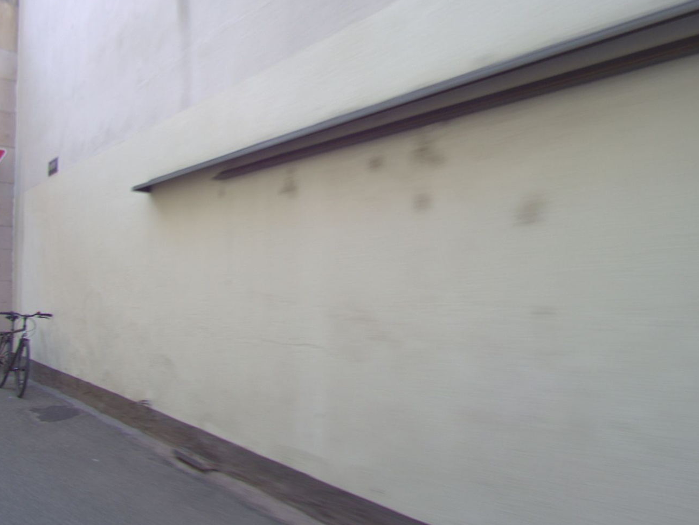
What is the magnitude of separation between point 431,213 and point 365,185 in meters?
0.51

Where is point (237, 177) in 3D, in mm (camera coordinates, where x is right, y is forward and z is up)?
(-807, 3953, 603)

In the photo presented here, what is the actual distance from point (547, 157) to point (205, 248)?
286 cm

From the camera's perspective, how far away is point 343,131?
3.12 meters

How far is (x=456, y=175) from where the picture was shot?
254 centimetres

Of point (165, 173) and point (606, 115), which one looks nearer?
point (606, 115)

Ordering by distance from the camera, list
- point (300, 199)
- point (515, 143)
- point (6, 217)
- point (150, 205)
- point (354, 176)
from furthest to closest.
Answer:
point (6, 217) → point (150, 205) → point (300, 199) → point (354, 176) → point (515, 143)

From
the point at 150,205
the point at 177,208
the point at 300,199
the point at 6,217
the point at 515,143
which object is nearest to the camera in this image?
the point at 515,143

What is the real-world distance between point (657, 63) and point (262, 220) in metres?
2.51

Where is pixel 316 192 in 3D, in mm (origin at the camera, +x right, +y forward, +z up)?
(-198, 3314, 417)

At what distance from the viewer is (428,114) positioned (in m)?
2.58

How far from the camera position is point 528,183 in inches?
88.8

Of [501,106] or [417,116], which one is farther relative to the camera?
[417,116]

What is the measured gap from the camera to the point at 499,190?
93.2 inches

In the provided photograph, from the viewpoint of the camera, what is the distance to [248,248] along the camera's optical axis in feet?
12.6

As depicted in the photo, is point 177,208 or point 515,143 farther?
point 177,208

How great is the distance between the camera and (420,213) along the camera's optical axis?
2695mm

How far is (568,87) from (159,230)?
385 cm

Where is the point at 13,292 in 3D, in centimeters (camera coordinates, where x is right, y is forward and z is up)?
(-562, 919, -48)

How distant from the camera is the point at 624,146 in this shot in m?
1.96

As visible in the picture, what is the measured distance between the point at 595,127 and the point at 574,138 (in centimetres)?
9

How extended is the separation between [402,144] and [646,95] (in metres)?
1.18

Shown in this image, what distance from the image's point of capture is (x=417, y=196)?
2.68 m
